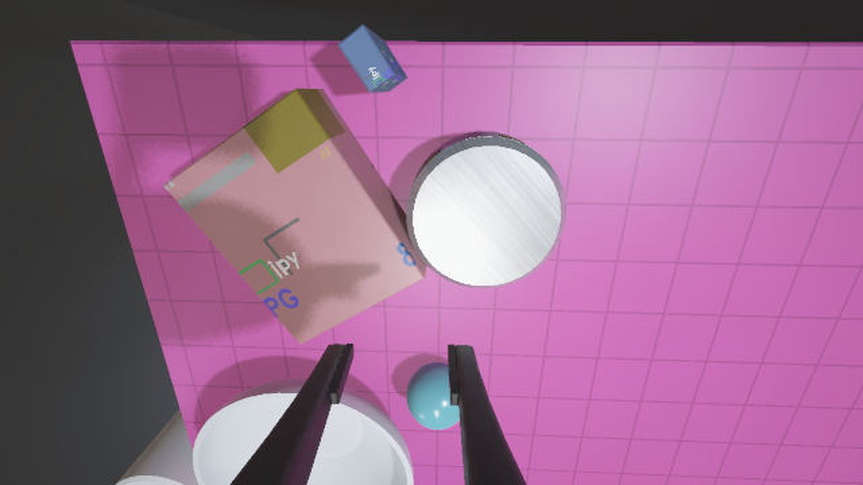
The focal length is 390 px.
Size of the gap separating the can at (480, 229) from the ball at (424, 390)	7 centimetres
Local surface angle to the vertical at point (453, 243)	90°
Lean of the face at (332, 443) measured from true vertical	90°
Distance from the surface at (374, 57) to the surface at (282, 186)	8 centimetres
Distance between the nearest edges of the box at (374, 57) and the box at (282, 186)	3 centimetres
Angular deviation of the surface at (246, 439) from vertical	52°
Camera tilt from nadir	22°
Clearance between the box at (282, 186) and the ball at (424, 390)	7 centimetres
